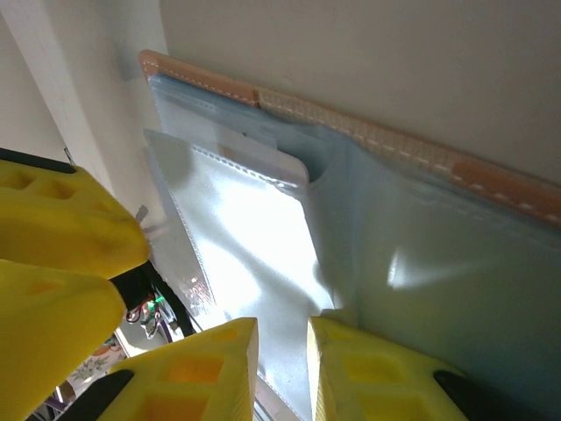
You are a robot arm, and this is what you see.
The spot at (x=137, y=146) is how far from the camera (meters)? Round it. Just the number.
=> 0.19
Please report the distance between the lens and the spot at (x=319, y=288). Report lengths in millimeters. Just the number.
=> 82
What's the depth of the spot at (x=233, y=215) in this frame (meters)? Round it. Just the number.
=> 0.10
